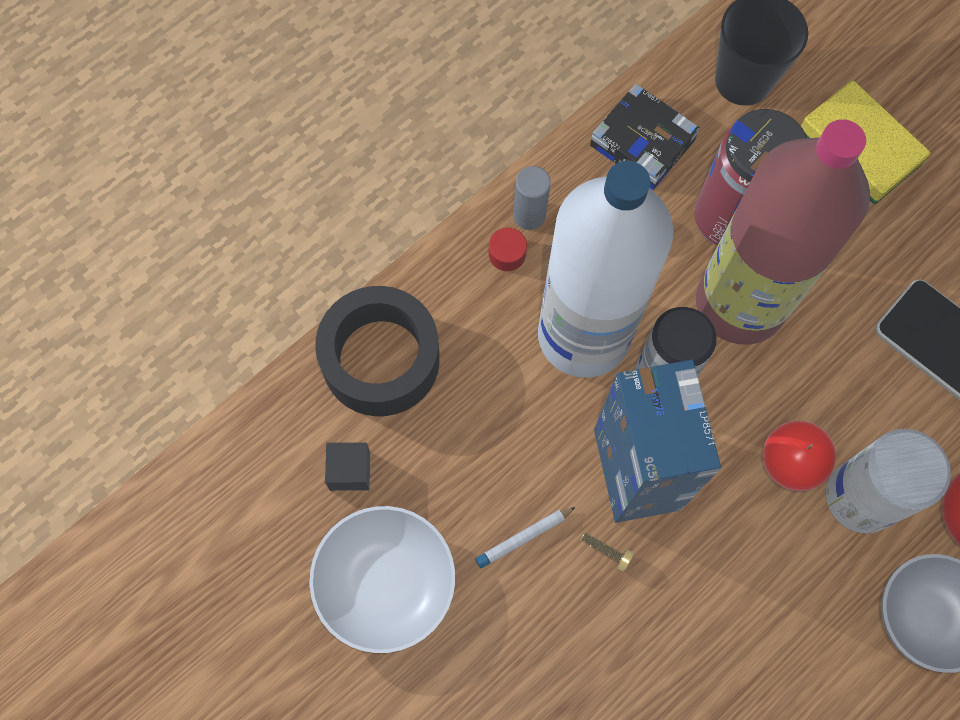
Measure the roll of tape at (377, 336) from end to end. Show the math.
Real span ≈ 11.7 cm
Edges: (377, 286), (377, 415)
Apparent span = 415 - 286 = 129 px
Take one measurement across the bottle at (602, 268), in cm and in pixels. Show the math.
Real span ≈ 8.5 cm
Edges: (552, 247), (653, 289)
Apparent span = sqrt((653 - 552)^2 + (289 - 247)^2) = 109 px
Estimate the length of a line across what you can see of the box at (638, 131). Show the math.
Real span ≈ 8.1 cm
Edges: (610, 112), (677, 159)
Apparent span = sqrt((677 - 610)^2 + (159 - 112)^2) = 82 px
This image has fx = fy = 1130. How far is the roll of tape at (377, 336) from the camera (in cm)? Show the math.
Depth = focal length * real span / apparent span = 1130 * 11.7 / 129 = 102.5 cm
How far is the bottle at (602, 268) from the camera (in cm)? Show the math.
Depth = focal length * real span / apparent span = 1130 * 8.5 / 109 = 88.1 cm
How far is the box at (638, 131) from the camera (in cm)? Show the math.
Depth = focal length * real span / apparent span = 1130 * 8.1 / 82 = 111.6 cm
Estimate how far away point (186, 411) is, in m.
1.820
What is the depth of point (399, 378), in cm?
100.1
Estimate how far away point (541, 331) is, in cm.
103.3
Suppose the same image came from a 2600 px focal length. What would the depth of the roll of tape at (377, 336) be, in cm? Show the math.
Depth = focal length * real span / apparent span = 2600 * 11.7 / 129 = 235.8 cm
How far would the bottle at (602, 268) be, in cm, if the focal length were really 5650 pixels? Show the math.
Depth = focal length * real span / apparent span = 5650 * 8.5 / 109 = 440.6 cm
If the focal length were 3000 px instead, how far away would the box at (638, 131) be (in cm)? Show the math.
Depth = focal length * real span / apparent span = 3000 * 8.1 / 82 = 296.3 cm
